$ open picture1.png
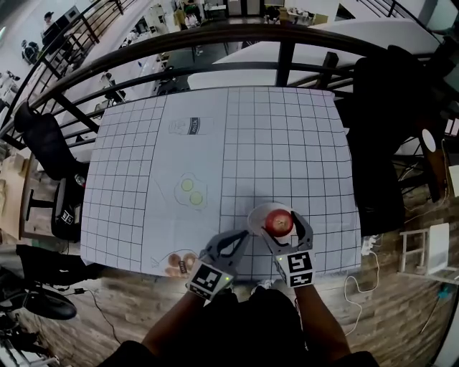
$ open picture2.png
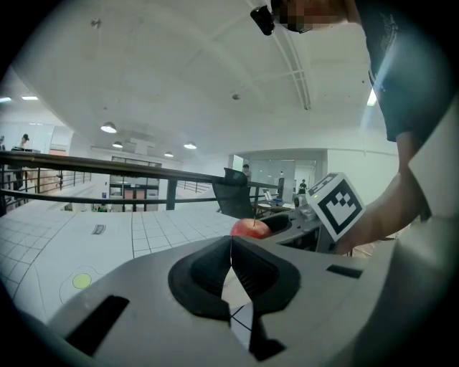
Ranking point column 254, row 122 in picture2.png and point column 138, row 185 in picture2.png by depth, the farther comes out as point column 138, row 185 in picture2.png.
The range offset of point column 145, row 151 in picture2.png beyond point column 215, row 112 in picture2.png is 104 cm.
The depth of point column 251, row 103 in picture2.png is 298 cm.
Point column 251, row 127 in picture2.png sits 362 cm from the camera.
